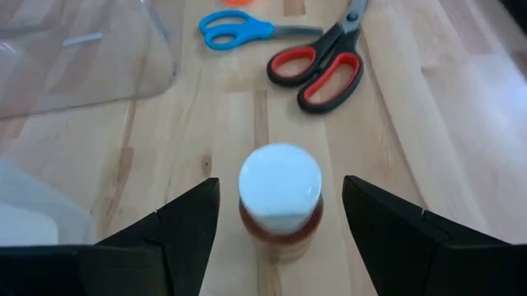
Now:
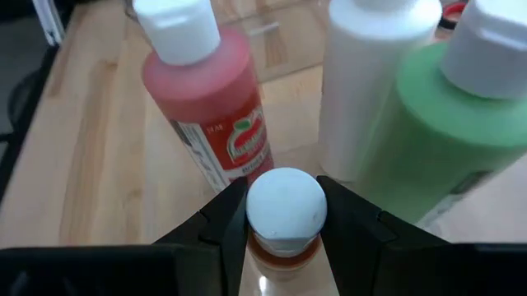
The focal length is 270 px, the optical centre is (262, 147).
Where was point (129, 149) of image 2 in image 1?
out of view
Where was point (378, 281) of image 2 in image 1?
on the gripper
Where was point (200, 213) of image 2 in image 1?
on the gripper
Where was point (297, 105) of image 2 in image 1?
[41, 156]
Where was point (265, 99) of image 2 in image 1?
[19, 138]
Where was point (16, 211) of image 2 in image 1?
out of view
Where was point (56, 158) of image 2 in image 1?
out of view
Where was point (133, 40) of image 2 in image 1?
out of view
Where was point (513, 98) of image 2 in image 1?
out of view
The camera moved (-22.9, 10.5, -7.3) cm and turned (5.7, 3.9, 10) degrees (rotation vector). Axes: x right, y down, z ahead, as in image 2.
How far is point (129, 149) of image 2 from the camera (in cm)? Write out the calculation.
Same point in image 1: out of view, so can't triangulate
Depth by eye ≈ 27.5 cm
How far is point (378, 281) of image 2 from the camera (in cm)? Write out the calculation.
Same point in image 1: it moves with the camera, so can't triangulate
Depth by eye ≈ 6.2 cm
